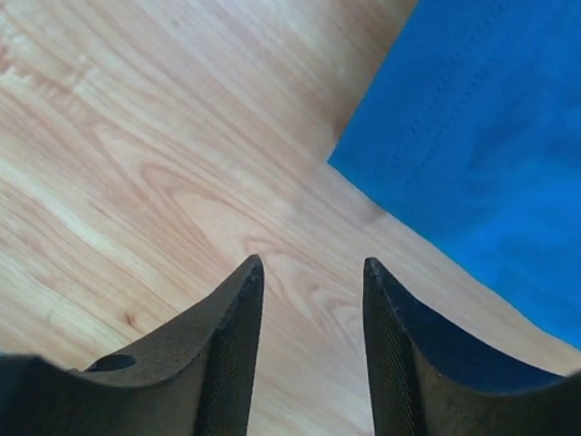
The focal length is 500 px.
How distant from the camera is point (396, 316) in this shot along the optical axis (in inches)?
3.85

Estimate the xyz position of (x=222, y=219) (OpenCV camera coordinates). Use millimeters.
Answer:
(-23, 1, 174)

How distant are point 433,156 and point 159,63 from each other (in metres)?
0.081

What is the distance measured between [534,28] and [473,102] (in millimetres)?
22

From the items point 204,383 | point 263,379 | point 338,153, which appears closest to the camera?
point 204,383

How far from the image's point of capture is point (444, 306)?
178 mm

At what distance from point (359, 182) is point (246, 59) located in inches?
1.84

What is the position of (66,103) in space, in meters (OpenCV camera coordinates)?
(-0.070, -0.036, 0.157)

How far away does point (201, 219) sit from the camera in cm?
17.6

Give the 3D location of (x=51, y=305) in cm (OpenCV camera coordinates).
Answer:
(-10.7, 3.9, 22.8)

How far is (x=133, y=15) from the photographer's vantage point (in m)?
0.134

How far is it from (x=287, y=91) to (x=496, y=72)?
0.180ft

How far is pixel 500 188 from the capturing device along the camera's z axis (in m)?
0.136

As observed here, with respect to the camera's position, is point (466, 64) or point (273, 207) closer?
point (466, 64)

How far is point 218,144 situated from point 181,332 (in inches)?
2.98

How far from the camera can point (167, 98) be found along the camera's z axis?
0.485ft

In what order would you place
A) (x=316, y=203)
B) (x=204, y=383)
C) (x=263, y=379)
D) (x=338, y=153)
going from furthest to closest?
(x=263, y=379), (x=316, y=203), (x=338, y=153), (x=204, y=383)

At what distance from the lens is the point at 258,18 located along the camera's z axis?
12.7 centimetres

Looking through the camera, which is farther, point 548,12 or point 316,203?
point 316,203

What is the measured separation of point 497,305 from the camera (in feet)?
0.564

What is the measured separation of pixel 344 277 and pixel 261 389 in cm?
8.8

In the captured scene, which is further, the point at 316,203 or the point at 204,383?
the point at 316,203

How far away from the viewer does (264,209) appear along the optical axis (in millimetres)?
167
